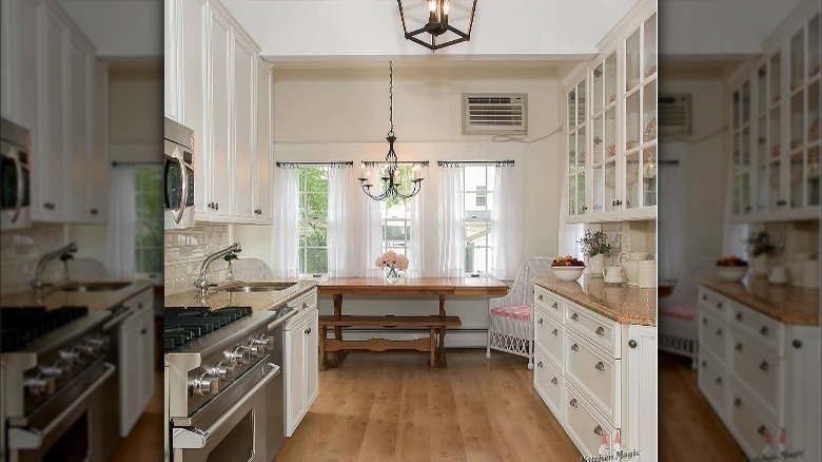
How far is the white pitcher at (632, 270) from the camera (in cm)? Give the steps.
Edge pixels: (632, 251), (632, 285)
Physical size ≈ 20.1 cm
Size in the image = 285 - 251 = 34 px
Focal length ≈ 570 px
Depth = focal length * physical size / size in the image = 570 * 20.1 / 34 = 337.0 cm
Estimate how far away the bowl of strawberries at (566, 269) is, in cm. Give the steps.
Edge pixels: (550, 267), (585, 267)
Physical size ≈ 23.0 cm
Size in the image = 585 - 550 = 35 px
Depth = focal length * physical size / size in the image = 570 * 23.0 / 35 = 374.6 cm
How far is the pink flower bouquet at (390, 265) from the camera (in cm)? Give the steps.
Edge pixels: (383, 252), (403, 274)
Physical size ≈ 26.6 cm
Size in the image = sqrt((403 - 383)^2 + (274 - 252)^2) = 30 px
Depth = focal length * physical size / size in the image = 570 * 26.6 / 30 = 505.4 cm
